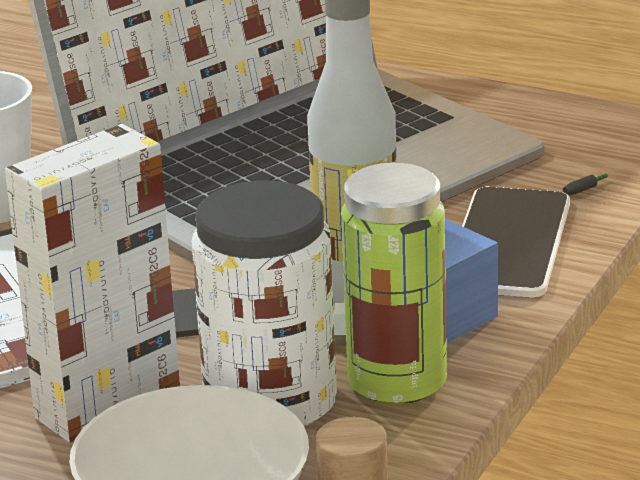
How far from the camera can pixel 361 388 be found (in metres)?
1.448

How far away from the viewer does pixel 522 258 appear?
5.236ft

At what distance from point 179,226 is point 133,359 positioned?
0.767ft

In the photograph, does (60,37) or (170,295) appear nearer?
(170,295)

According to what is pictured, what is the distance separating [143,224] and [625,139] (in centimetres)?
52.2

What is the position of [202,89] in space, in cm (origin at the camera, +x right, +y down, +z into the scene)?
(-9.4, -12.0, 177.9)

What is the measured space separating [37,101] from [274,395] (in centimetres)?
56.6

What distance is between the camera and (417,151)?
174.5 cm

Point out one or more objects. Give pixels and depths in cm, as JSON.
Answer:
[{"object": "phone", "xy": [520, 234], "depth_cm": 162.7}, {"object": "jar", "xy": [266, 295], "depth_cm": 136.8}]

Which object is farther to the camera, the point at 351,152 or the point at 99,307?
the point at 351,152

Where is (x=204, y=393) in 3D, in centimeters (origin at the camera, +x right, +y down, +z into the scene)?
(-7.3, 9.7, 140.0)

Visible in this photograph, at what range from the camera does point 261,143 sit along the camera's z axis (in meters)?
1.766

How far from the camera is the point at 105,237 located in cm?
138.3

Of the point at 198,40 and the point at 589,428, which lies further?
the point at 589,428

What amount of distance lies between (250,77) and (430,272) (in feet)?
1.472

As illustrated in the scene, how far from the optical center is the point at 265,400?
1384mm

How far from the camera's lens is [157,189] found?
1.397m

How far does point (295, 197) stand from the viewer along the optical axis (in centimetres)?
139.9
